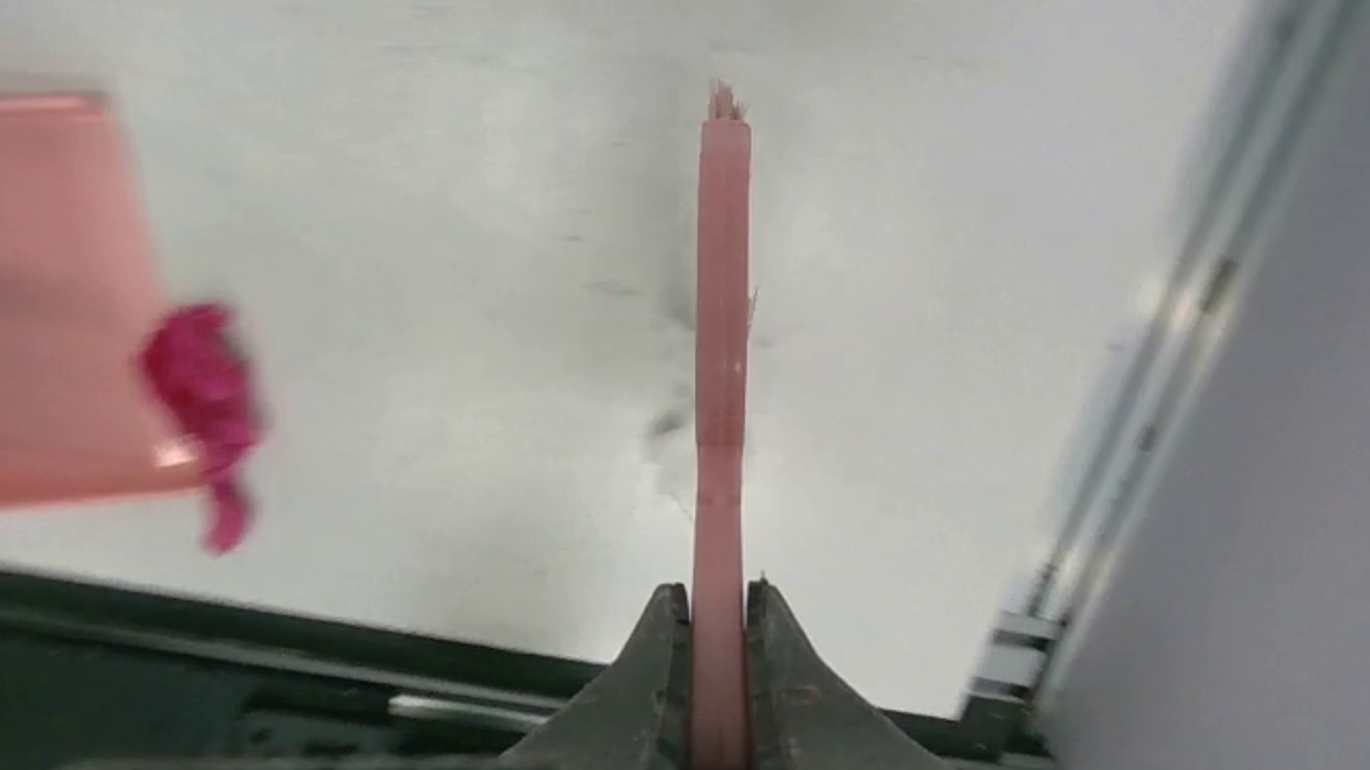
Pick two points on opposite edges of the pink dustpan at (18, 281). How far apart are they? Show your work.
Actual size ~ 15.3 cm
Edge pixels: (14, 100), (25, 504)
Size in the image = sqrt((25 - 14)**2 + (504 - 100)**2) = 404 px
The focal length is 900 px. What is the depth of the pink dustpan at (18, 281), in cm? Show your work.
Distance = focal length * actual size / size in the image = 900 * 15.3 / 404 = 34.1 cm
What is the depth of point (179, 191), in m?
0.315
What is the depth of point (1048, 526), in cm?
40.5
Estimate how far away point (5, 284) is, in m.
0.323
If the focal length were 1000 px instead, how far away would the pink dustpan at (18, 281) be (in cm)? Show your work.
Distance = focal length * actual size / size in the image = 1000 * 15.3 / 404 = 37.9 cm
